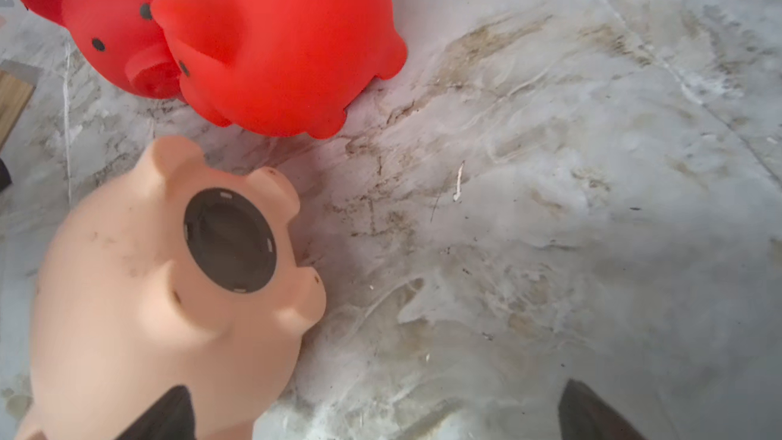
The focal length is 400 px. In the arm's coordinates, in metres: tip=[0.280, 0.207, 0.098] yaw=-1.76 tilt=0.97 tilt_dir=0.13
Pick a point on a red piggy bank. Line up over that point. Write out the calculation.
Red piggy bank: at (273, 10)
Where the gripper would land: (464, 395)
Gap right in the picture ≈ -0.048 m
Gap up in the picture ≈ 0.133 m
Picture right, in the arm's axes = (cos(yaw), sin(yaw)) = (cos(-1.76), sin(-1.76)) = (-0.188, -0.982)
Picture up, in the arm's axes = (-sin(yaw), cos(yaw)) = (0.982, -0.188)
Move = gap right × picture right + gap up × picture up = -0.048 × (-0.188, -0.982) + 0.133 × (0.982, -0.188) = (0.140, 0.022) m
Target = tip + move = (0.280, 0.207) + (0.140, 0.022) = (0.420, 0.229) m
Distance to move = √(0.140² + 0.022²) = 0.142 m
Lined up already (within 0.02 m)? 0.142 ≥ 0.02, so no
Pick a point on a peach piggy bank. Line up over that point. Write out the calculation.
Peach piggy bank: at (178, 297)
Where the gripper would land: (464, 395)
Gap right in the picture ≈ -0.067 m
Gap up in the picture ≈ 0.026 m
Picture right, in the arm's axes = (cos(yaw), sin(yaw)) = (cos(-1.76), sin(-1.76)) = (-0.188, -0.982)
Picture up, in the arm's axes = (-sin(yaw), cos(yaw)) = (0.982, -0.188)
Move = gap right × picture right + gap up × picture up = -0.067 × (-0.188, -0.982) + 0.026 × (0.982, -0.188) = (0.038, 0.061) m
Target = tip + move = (0.280, 0.207) + (0.038, 0.061) = (0.318, 0.268) m
Distance to move = √(0.038² + 0.061²) = 0.072 m
Lined up already (within 0.02 m)? 0.072 ≥ 0.02, so no
